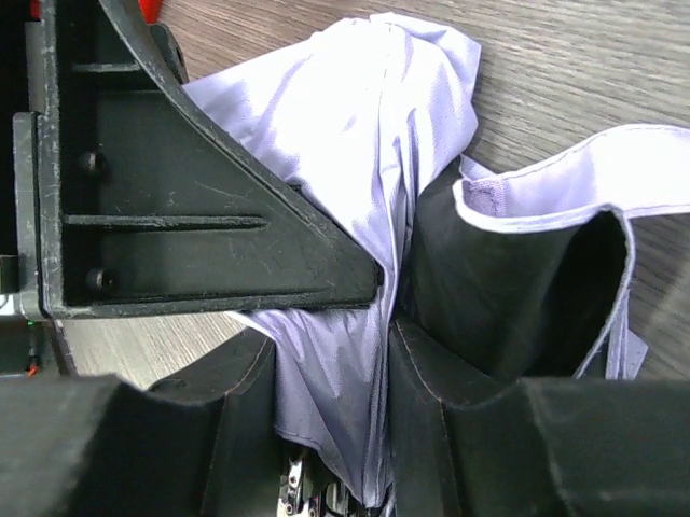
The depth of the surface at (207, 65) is 27cm.
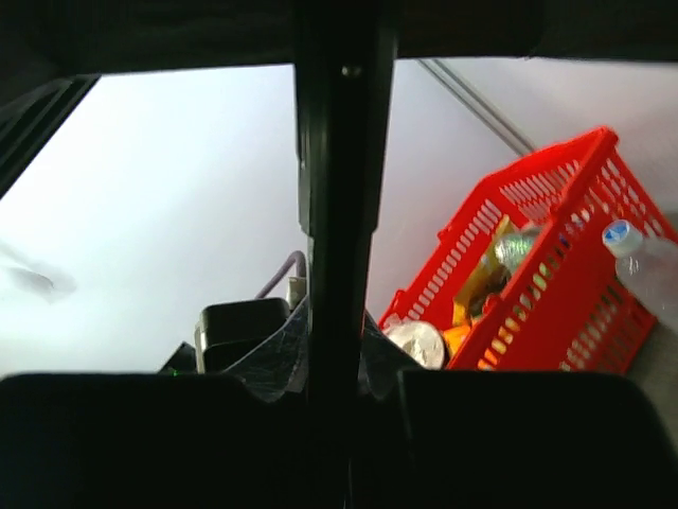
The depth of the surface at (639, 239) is 42cm.
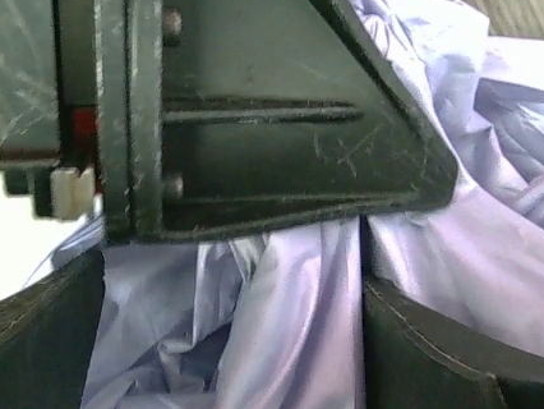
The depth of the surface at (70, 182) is 8cm.
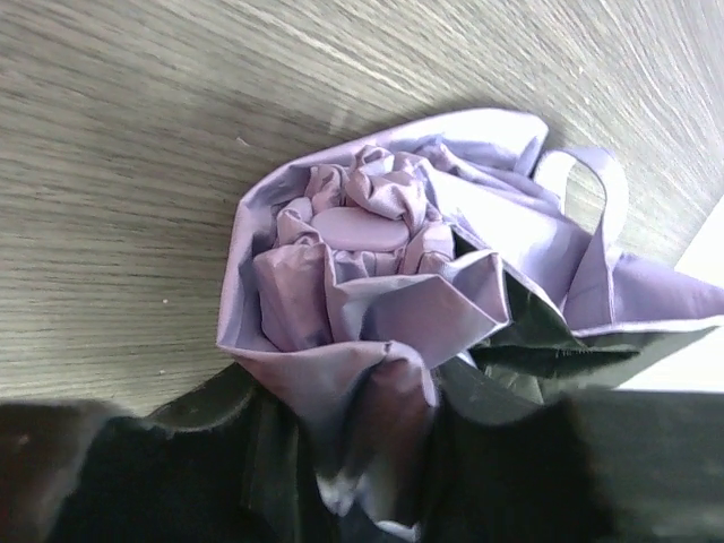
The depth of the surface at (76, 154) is 10cm.
